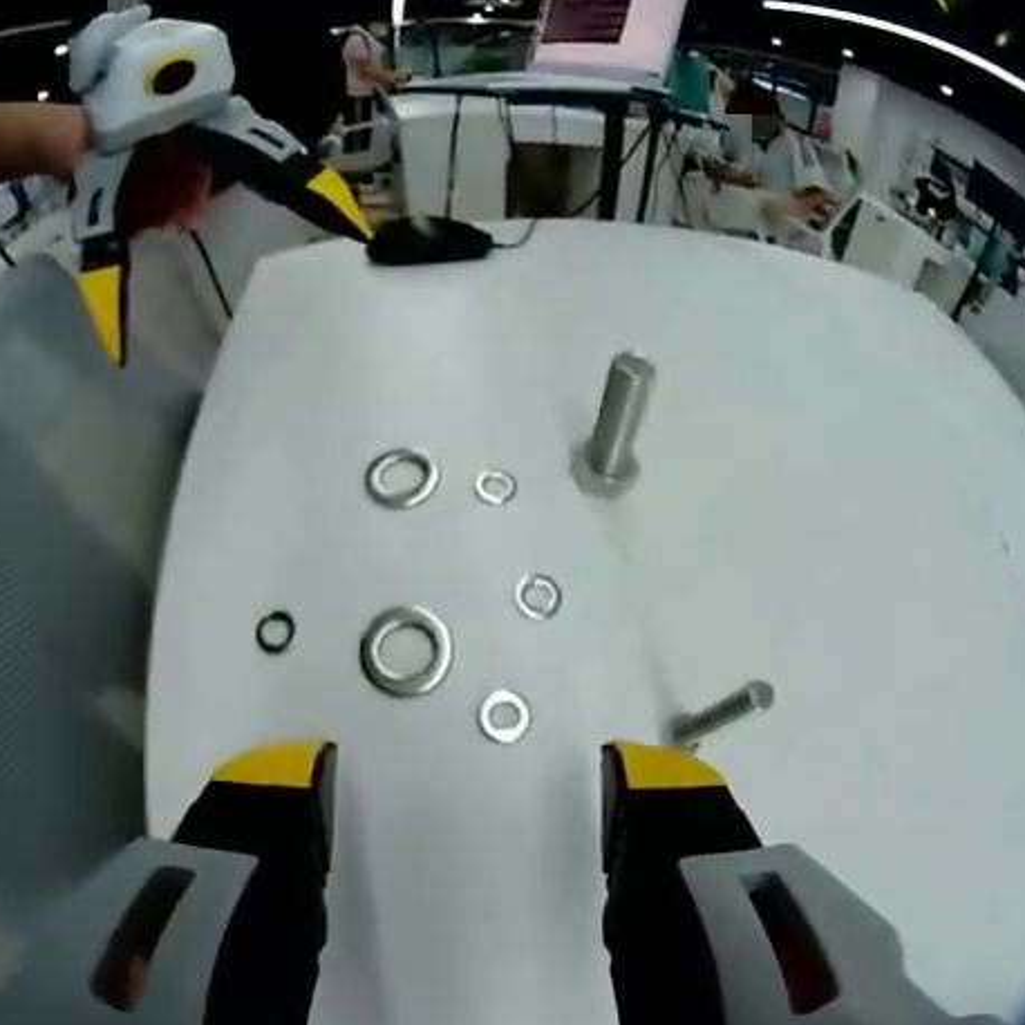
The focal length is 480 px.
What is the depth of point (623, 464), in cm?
20.1
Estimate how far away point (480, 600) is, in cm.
18.7
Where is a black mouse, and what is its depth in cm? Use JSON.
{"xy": [408, 240], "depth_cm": 34.4}
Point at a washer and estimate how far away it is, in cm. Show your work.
Location: (397, 618)
Endpoints: (361, 652), (450, 652)
Apparent span = 450 − 361 = 89 px
Physical span ≈ 3.4 cm
Depth = focal length × physical span ÷ apparent span = 480 × 3.4 ÷ 89 = 18.3 cm
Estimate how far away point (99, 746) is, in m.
0.15
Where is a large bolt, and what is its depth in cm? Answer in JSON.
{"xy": [605, 464], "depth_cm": 20.2}
